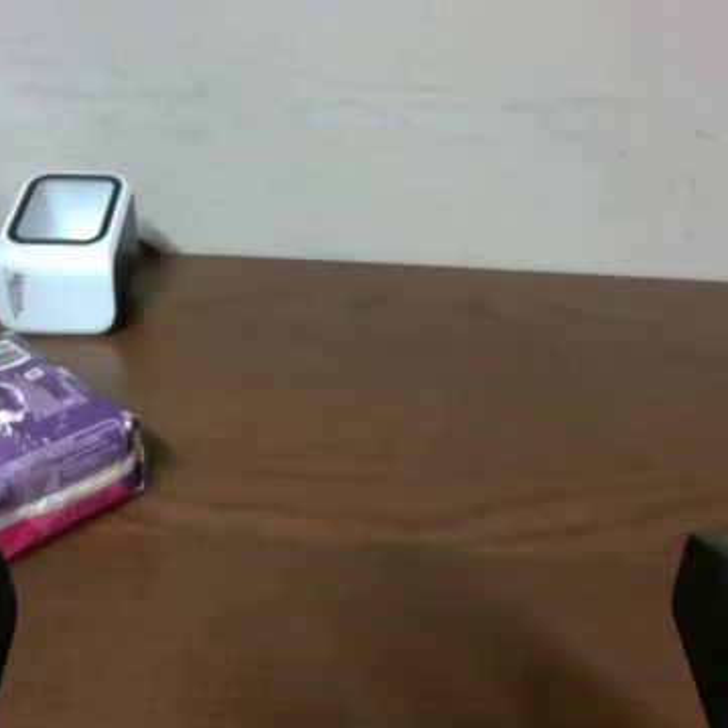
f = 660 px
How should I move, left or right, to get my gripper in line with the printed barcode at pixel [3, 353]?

left

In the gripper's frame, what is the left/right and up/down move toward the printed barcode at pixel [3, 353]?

179 millimetres to the left, then 71 millimetres down

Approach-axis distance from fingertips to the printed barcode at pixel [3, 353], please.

250 millimetres

